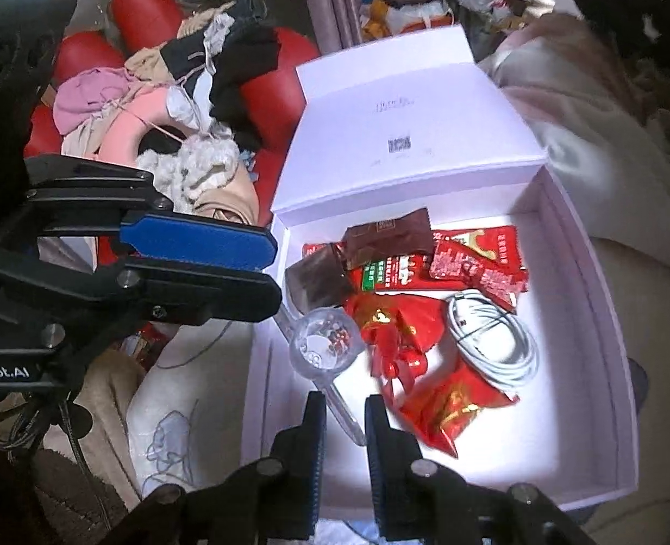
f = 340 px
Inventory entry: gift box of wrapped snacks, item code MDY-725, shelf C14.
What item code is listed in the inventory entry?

The item code listed is MDY-725.

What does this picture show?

A robot gripper is holding a clear plastic utensil over a pale box that contains red and brown wrapped packets and a coiled white cable, with a pile of clothes nearby.

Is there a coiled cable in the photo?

Yes, there is.

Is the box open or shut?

The box is open, with its lid folded back.

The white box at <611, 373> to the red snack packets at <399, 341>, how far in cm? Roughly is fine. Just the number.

14

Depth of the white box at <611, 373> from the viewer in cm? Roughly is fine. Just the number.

13

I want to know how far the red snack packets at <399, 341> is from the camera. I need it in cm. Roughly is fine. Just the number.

21

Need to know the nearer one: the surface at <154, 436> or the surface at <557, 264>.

surface at <557, 264>

